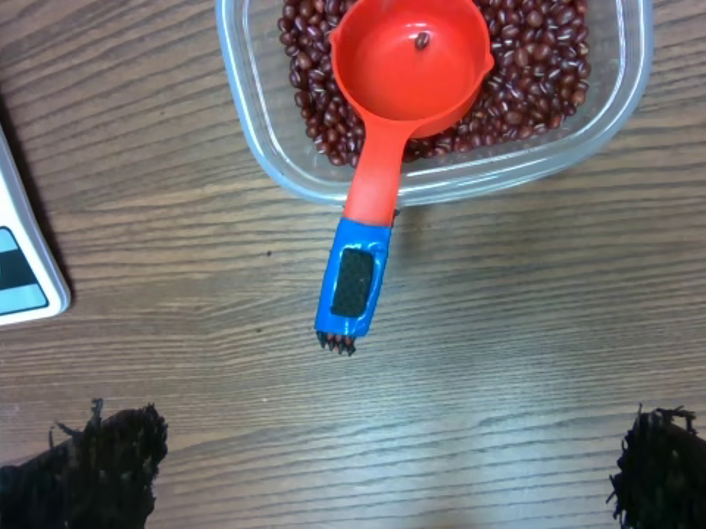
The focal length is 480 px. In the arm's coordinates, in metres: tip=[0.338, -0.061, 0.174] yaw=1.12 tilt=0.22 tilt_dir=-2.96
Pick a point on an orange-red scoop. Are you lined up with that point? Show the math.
Orange-red scoop: pixel (409, 52)
Going straight down, the gripper lands at: (442, 243)
Gap right in the picture ≈ -0.014 m
Gap up in the picture ≈ 0.092 m
Picture right, in the arm's axes = (cos(yaw), sin(yaw)) = (cos(1.12), sin(1.12)) = (0.436, 0.900)
Picture up, in the arm's axes = (-sin(yaw), cos(yaw)) = (-0.900, 0.436)
Move = gap right × picture right + gap up × picture up = -0.014 × (0.436, 0.900) + 0.092 × (-0.900, 0.436) = (-0.089, 0.028) m
Target = tip + move = (0.338, -0.061) + (-0.089, 0.028) = (0.249, -0.033) m
Distance to move = √((-0.089)² + 0.028²) = 0.093 m
Lined up (within 0.02 m)? 0.093 ≥ 0.02, so no
